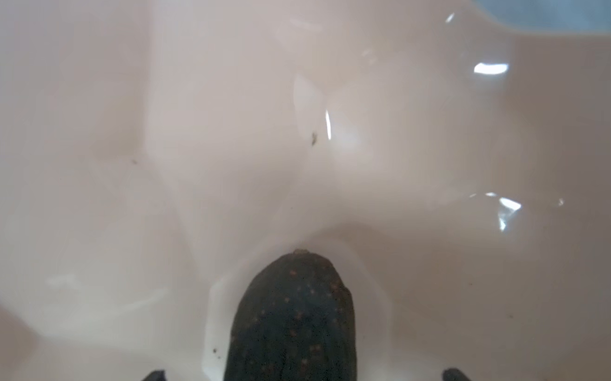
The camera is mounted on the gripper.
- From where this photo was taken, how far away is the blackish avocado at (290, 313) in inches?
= 3.6
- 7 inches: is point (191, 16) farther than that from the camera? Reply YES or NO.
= NO
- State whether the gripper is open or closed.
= The gripper appears to be open.
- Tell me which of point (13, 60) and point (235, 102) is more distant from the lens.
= point (235, 102)
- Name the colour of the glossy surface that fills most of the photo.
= Pale pinkish beige
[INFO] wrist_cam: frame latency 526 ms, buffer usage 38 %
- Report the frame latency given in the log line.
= The frame latency is 526 ms.
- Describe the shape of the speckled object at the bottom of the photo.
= Rounded and oblong
